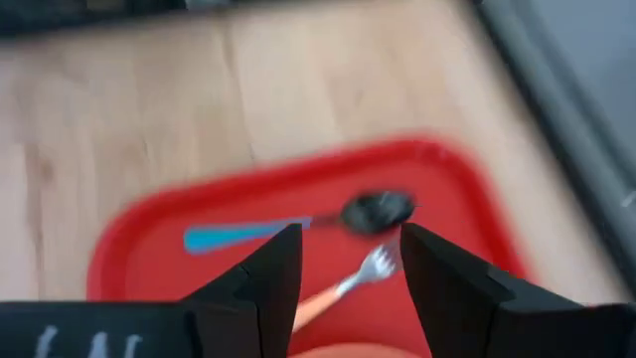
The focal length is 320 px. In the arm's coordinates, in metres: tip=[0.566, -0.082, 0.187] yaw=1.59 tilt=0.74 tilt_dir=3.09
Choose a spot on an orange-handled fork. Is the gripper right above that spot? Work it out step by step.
Orange-handled fork: pixel (347, 281)
Where the gripper would land: (318, 279)
Gap right in the image ≈ 0.025 m
Gap up in the image ≈ -0.001 m
Image right, in the arm's axes = (cos(yaw), sin(yaw)) = (cos(1.59), sin(1.59)) = (-0.019, 1.000)
Image up, in the arm's axes = (-sin(yaw), cos(yaw)) = (-1.000, -0.019)
Move = gap right × image right + gap up × image up = 0.025 × (-0.019, 1.000) + (-0.001) × (-1.000, -0.019) = (0.001, 0.025) m
Target = tip + move = (0.566, -0.082) + (0.001, 0.025) = (0.567, -0.057) m
Length of the move = √(0.001² + 0.025²) = 0.025 m
Lined up (within 0.02 m)? 0.025 ≥ 0.02, so no
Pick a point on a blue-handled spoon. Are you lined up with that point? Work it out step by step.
Blue-handled spoon: pixel (260, 232)
Where the gripper would land: (318, 279)
Gap right in the image ≈ -0.052 m
Gap up in the image ≈ 0.040 m
Image right, in the arm's axes = (cos(yaw), sin(yaw)) = (cos(1.59), sin(1.59)) = (-0.019, 1.000)
Image up, in the arm's axes = (-sin(yaw), cos(yaw)) = (-1.000, -0.019)
Move = gap right × image right + gap up × image up = -0.052 × (-0.019, 1.000) + 0.040 × (-1.000, -0.019) = (-0.039, -0.053) m
Target = tip + move = (0.566, -0.082) + (-0.039, -0.053) = (0.527, -0.135) m
Length of the move = √((-0.039)² + (-0.053)²) = 0.066 m
Lined up (within 0.02 m)? 0.066 ≥ 0.02, so no
